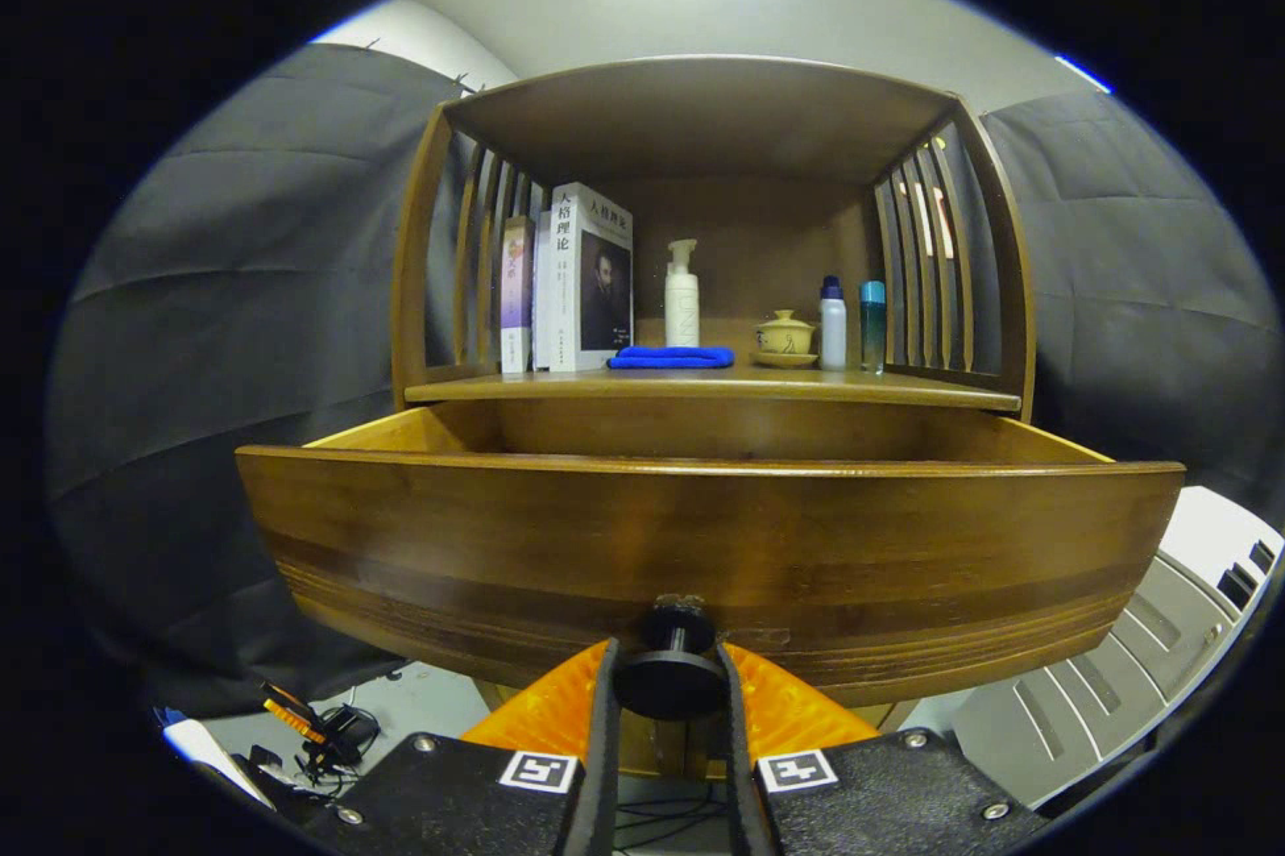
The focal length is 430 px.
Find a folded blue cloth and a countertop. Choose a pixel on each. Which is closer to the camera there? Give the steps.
Folded blue cloth: pixel (670, 357), depth ≈ 48.9 cm
Countertop: pixel (718, 385), depth ≈ 29.3 cm
Compare the depths: 29.3 < 48.9
Answer: countertop
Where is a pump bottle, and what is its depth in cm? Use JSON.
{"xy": [680, 296], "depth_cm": 52.0}
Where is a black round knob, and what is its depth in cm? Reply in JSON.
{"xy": [670, 672], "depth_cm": 11.1}
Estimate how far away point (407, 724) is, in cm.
65.6
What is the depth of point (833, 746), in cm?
6.2
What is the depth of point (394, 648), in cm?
18.3
